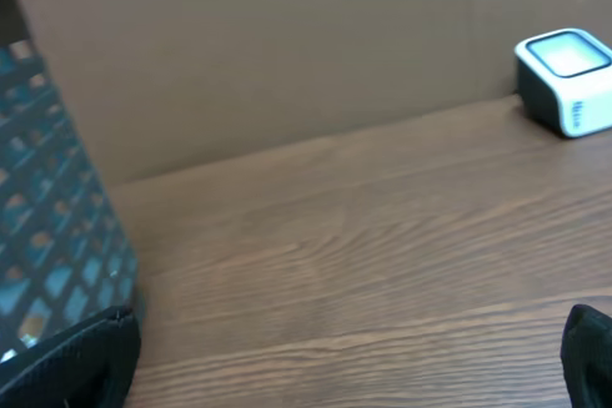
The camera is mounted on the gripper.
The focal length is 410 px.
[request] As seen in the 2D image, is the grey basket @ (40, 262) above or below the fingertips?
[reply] above
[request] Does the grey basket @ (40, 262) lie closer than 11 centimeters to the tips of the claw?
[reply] no
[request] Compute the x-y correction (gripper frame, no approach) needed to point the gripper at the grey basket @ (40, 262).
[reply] 17.2 centimeters to the left, 6.8 centimeters down
